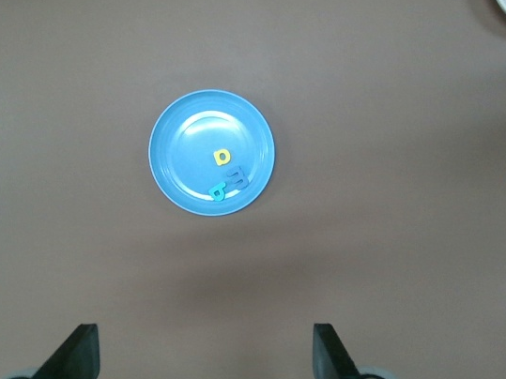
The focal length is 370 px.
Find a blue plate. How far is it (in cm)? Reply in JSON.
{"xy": [211, 152], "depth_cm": 58.6}
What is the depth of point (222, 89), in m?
0.578
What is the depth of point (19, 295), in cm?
63.5
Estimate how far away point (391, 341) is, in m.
0.634
